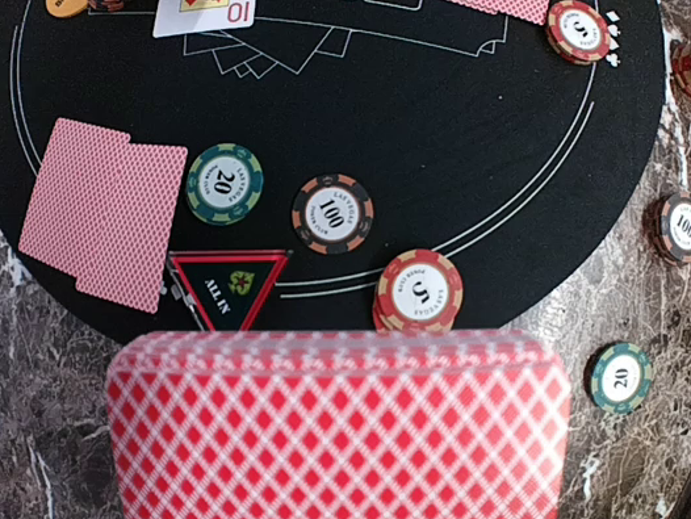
> Compute the norm of the vector from the spot at x=661, y=315 to the green chip seen at x=225, y=183. Tell me briefly.
It's about 253 millimeters.
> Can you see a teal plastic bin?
No.
> Determine whether the spot at x=371, y=111 is located at a distance greater than 500 millimeters from the camera.
No.
> Please tell me the depth of the spot at x=111, y=196 as seen from the camera. Tell me briefly.
The depth is 227 millimeters.
